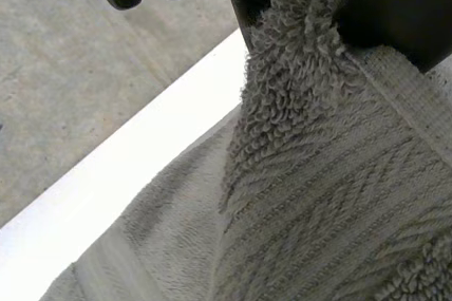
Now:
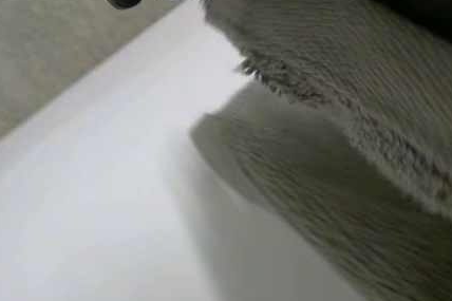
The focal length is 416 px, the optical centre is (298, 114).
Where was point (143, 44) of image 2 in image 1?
[16, 228]
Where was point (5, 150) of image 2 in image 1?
out of view
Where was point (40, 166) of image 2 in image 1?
out of view
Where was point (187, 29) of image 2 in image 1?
[59, 209]
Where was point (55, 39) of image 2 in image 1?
out of view
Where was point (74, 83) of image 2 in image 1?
out of view
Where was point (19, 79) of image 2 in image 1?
out of view
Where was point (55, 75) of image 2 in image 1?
out of view
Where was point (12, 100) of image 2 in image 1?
out of view
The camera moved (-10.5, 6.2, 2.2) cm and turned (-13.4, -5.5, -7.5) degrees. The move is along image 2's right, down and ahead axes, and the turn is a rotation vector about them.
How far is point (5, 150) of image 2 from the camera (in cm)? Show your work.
In image 1: out of view, so can't triangulate
Depth by eye ≈ 48.8 cm
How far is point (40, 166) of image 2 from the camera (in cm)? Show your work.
In image 1: out of view, so can't triangulate
Depth by eye ≈ 40.8 cm
